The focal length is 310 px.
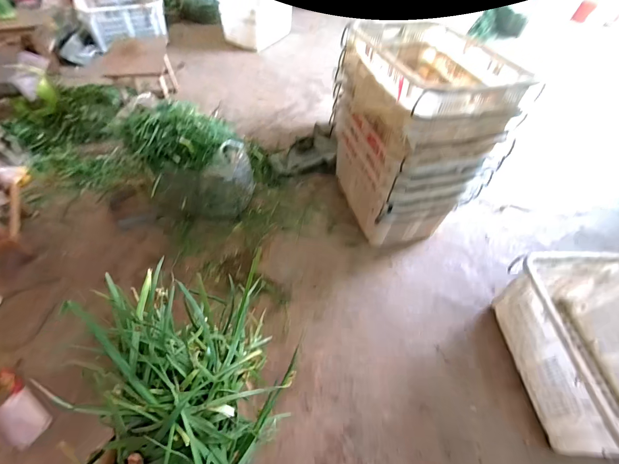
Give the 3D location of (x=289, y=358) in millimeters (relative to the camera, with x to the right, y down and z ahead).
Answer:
(-79, 493, 1208)

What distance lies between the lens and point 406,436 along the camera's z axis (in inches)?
41.37

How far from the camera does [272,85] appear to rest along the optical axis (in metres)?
2.130

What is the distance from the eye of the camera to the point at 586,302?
1232 millimetres

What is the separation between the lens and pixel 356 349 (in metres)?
1.221

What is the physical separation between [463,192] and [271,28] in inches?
78.75

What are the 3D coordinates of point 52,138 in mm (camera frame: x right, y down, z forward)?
(-1394, -506, 1682)

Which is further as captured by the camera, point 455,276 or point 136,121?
point 455,276

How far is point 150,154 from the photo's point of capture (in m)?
1.255

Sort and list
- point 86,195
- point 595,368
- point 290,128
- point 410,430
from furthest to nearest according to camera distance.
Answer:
1. point 290,128
2. point 86,195
3. point 595,368
4. point 410,430

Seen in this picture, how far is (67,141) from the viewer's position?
1.707 meters

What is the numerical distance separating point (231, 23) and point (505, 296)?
258.4 centimetres

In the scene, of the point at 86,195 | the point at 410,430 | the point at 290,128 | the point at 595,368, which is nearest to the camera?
the point at 410,430

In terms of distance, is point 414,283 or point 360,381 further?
point 414,283

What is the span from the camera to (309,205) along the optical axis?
5.336 ft

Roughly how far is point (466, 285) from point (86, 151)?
214.0 centimetres

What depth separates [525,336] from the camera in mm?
1118

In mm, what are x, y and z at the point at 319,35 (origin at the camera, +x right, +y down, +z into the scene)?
(81, -1561, 2457)

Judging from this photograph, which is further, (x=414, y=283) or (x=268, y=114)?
(x=268, y=114)

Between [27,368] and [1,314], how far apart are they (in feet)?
0.917

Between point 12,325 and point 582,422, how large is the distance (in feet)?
6.542

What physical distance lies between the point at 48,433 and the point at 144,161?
98.4 cm

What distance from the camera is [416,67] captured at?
4.542 ft
